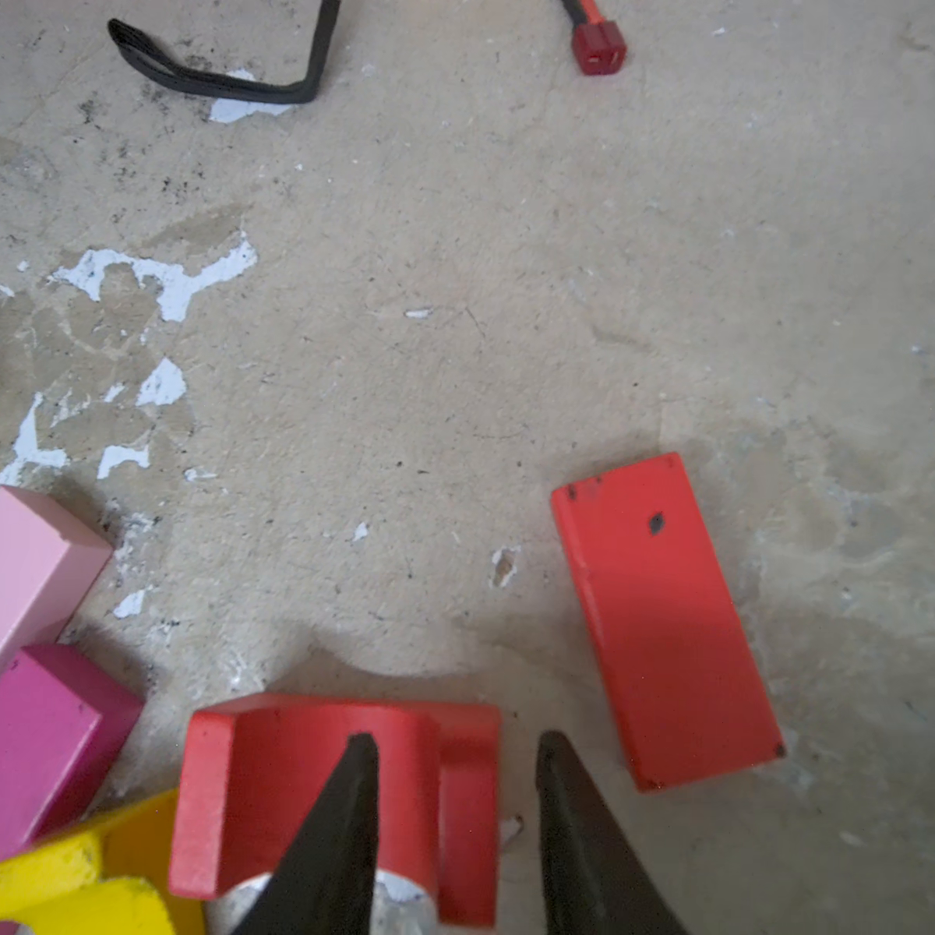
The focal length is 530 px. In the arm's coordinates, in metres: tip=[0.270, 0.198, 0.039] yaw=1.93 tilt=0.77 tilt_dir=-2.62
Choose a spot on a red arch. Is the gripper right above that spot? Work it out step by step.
Red arch: pixel (273, 777)
Where the gripper would land: (455, 752)
Error right in the picture ≈ -0.037 m
Error up in the picture ≈ -0.003 m
Picture right, in the arm's axes = (cos(yaw), sin(yaw)) = (cos(1.93), sin(1.93)) = (-0.352, 0.936)
Picture up, in the arm's axes = (-sin(yaw), cos(yaw)) = (-0.936, -0.352)
Move = error right × picture right + error up × picture up = -0.037 × (-0.352, 0.936) + (-0.003) × (-0.936, -0.352) = (0.016, -0.034) m
Goal = tip + move = (0.270, 0.198) + (0.016, -0.034) = (0.286, 0.164) m
Length of the move = √(0.016² + (-0.034)²) = 0.038 m
Lined up (within 0.02 m)? 0.038 ≥ 0.02, so no
